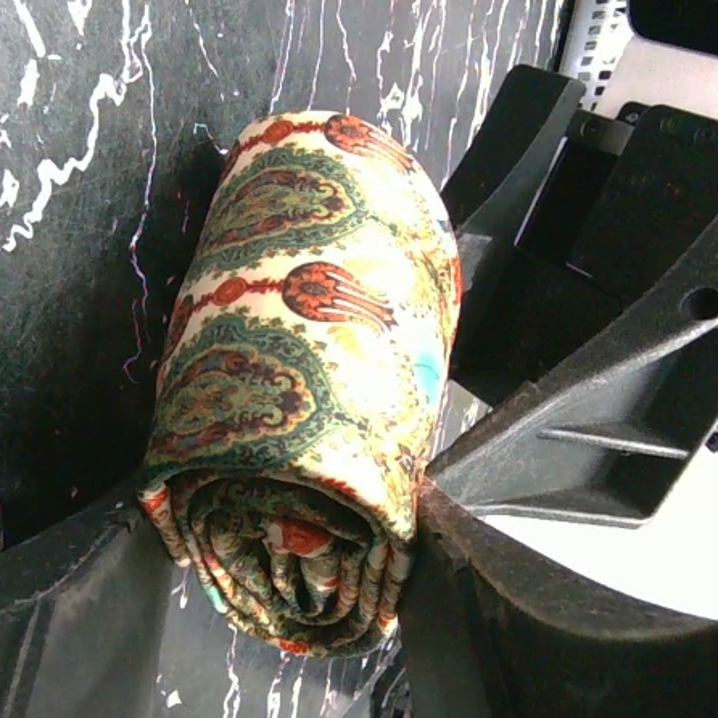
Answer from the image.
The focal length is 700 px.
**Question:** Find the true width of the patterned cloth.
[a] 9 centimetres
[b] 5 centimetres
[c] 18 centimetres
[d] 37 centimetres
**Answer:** b

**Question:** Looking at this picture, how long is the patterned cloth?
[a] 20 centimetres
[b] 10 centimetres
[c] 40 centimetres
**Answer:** b

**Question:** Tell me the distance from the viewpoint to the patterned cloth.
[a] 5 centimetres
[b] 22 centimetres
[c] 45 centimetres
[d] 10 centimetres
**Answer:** d

